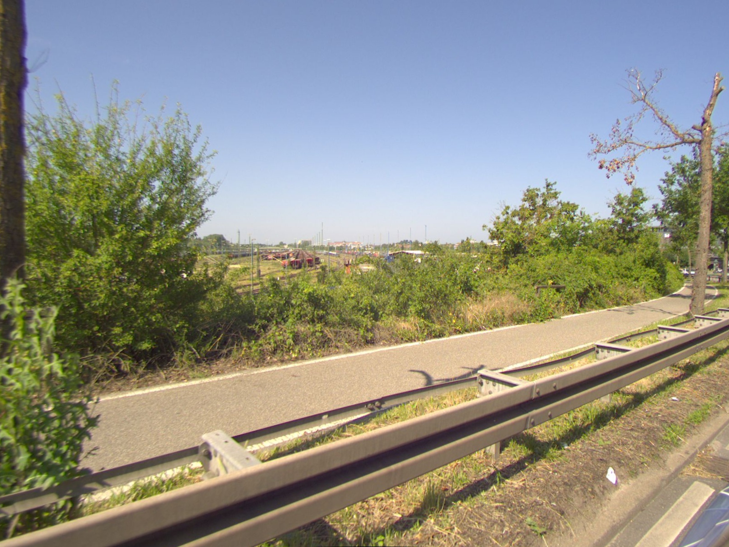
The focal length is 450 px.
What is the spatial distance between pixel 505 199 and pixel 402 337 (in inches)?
586

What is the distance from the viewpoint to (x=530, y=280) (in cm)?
1471

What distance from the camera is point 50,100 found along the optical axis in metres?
1.82

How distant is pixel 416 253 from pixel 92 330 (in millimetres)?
6740

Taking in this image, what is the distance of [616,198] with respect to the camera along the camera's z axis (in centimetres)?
3064

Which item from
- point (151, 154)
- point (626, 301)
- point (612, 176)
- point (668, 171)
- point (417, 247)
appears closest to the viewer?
point (151, 154)

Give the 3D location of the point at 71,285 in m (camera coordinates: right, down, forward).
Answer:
(-2.84, 0.11, 4.44)

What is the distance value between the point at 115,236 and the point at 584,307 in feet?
39.9

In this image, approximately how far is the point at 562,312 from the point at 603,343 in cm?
450

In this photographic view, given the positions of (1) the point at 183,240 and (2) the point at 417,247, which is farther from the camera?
(2) the point at 417,247

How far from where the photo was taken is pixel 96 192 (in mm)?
4527

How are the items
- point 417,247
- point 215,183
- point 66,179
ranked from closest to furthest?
point 66,179, point 215,183, point 417,247

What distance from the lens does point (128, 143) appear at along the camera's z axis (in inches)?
204

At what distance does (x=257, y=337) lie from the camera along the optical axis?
6204mm

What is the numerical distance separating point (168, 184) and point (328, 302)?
296cm

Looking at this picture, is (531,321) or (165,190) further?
(531,321)

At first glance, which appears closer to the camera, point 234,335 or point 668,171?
point 234,335

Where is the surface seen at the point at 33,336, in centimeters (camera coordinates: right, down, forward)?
(-308, 56, 426)

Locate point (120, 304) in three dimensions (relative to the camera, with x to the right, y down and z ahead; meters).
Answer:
(-2.51, 0.31, 4.70)

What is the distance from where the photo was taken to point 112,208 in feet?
15.9

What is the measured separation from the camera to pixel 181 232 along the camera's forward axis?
18.4 ft

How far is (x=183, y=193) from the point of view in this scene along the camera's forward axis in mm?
5888

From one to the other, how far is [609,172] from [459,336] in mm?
6267
